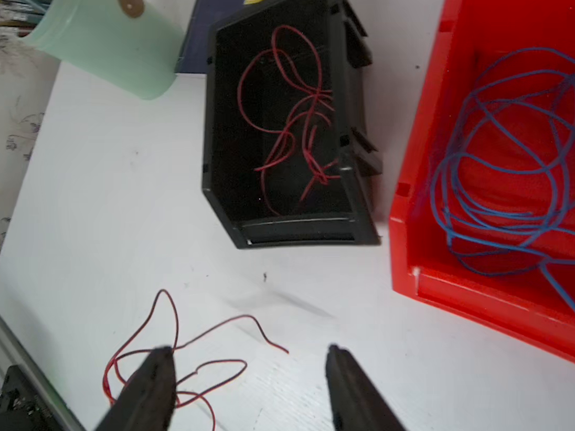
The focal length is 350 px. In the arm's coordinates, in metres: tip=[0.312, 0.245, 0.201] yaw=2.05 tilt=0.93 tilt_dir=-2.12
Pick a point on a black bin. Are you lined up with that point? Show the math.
Black bin: pixel (331, 217)
Going straight down, the gripper lands at: (403, 315)
Offset right in the image ~ -0.030 m
Offset up in the image ~ 0.061 m
Image right, in the arm's axes = (cos(yaw), sin(yaw)) = (cos(2.05), sin(2.05)) = (-0.461, 0.887)
Image up, in the arm's axes = (-sin(yaw), cos(yaw)) = (-0.887, -0.461)
Move = offset right * image right + offset up * image up = -0.030 * (-0.461, 0.887) + 0.061 * (-0.887, -0.461) = (-0.040, -0.055) m
Target = tip + move = (0.312, 0.245) + (-0.040, -0.055) = (0.272, 0.190) m
Length of the move = sqrt((-0.040)**2 + (-0.055)**2) = 0.068 m
Lined up (within 0.02 m)? 0.068 >= 0.02, so no
